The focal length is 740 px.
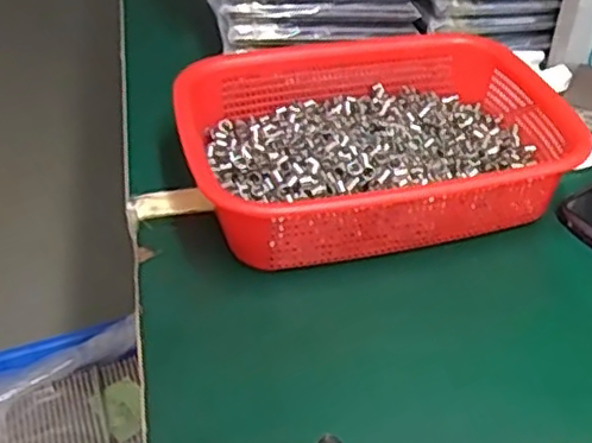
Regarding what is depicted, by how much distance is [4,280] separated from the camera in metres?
2.01

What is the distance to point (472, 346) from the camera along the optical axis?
473 mm

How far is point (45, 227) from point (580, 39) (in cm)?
171.2

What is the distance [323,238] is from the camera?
1.616 ft

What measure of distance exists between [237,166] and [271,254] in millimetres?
77

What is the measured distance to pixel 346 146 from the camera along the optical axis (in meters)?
0.53

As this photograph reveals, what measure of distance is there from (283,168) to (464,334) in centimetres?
16.7

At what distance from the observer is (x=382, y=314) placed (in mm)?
490

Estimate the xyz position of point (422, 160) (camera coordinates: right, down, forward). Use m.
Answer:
(0.097, -0.047, 0.551)

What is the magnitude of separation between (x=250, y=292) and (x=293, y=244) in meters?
0.04

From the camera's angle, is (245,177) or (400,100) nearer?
(245,177)

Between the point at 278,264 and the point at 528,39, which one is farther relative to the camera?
the point at 528,39

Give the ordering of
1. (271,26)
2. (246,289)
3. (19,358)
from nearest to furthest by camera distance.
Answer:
(246,289)
(271,26)
(19,358)

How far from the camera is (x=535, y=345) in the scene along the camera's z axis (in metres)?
0.47

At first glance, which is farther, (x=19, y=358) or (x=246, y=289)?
(x=19, y=358)

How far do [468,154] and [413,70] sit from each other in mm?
111

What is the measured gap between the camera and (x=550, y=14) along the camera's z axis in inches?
28.62

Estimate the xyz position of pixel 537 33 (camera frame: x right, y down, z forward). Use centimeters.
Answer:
(25.6, -19.8, 74.2)

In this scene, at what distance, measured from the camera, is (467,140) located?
58.5 cm

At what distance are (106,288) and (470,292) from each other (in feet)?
5.54

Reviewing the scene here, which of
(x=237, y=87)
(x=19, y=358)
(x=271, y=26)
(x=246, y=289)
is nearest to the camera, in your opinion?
(x=246, y=289)

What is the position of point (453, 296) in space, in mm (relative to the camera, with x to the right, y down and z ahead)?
(108, 50, 500)

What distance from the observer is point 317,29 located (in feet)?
2.26
